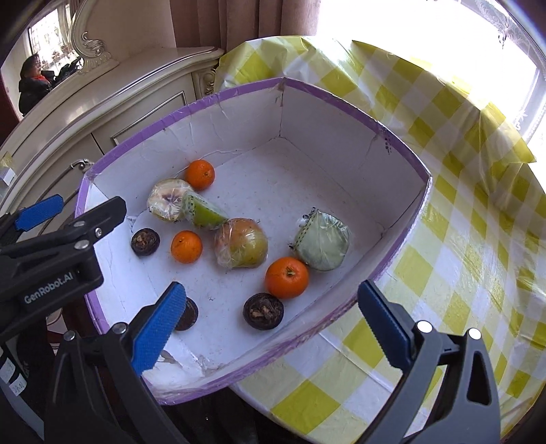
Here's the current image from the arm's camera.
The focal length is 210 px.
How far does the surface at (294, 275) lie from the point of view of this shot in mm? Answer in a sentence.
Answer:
The estimated depth of the surface at (294, 275) from the camera is 203 millimeters.
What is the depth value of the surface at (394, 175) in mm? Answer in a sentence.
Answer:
The distance between the lens and the surface at (394, 175) is 214 millimeters.
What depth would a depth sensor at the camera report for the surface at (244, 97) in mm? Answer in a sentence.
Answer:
The z-distance from the camera to the surface at (244, 97) is 249 millimeters.
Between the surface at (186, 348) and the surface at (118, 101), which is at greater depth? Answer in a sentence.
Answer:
Comparing how far the surface at (186, 348) and the surface at (118, 101) are from the camera, the farther is the surface at (118, 101).
